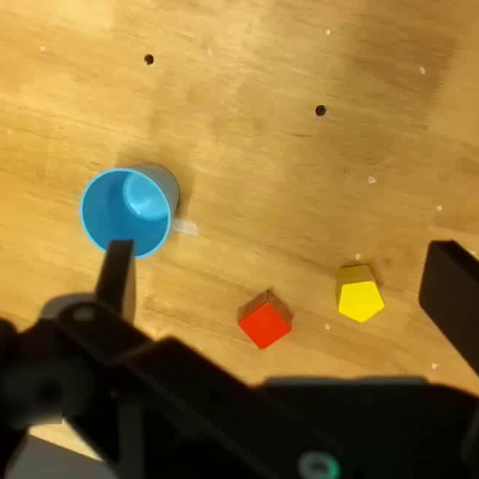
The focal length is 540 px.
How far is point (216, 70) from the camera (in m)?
0.472
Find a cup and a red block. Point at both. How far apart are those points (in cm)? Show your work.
Cup: pixel (120, 208), depth ≈ 50.3 cm
Red block: pixel (265, 324), depth ≈ 49.6 cm
Gap across the image ≈ 17.3 cm
Depth gap = 50.3 - 49.6 = 0.7 cm
Distance = sqrt(gap across the image^2 + depth gap^2) = sqrt(17.3^2 + 0.7^2) = 17.3 cm
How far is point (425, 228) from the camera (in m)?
0.470
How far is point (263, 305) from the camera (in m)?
0.494
